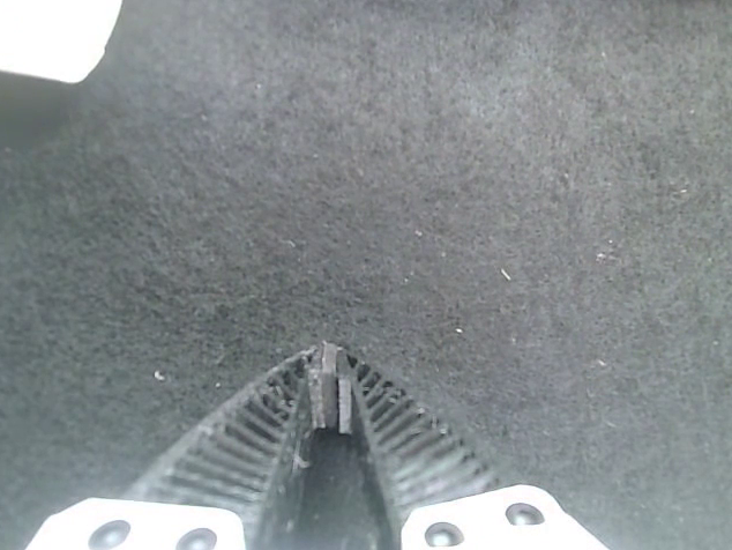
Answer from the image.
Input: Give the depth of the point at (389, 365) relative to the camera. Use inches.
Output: 5
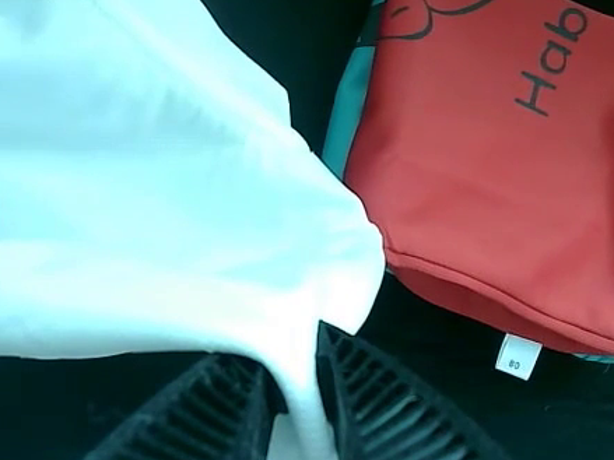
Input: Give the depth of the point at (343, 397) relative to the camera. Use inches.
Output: 4
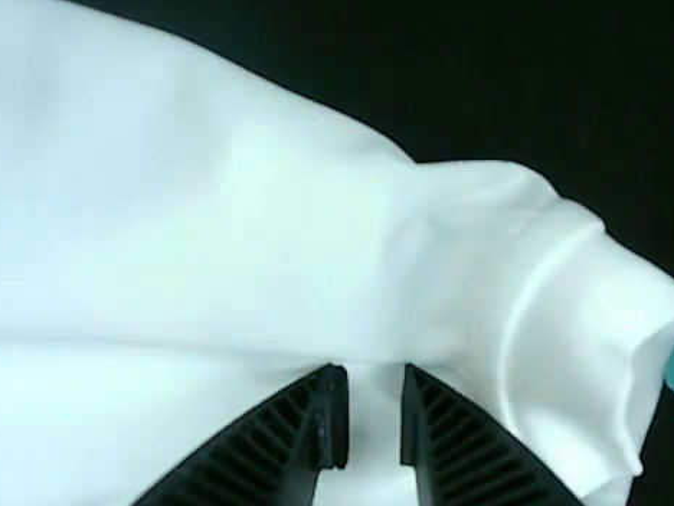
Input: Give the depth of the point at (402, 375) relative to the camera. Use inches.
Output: 5
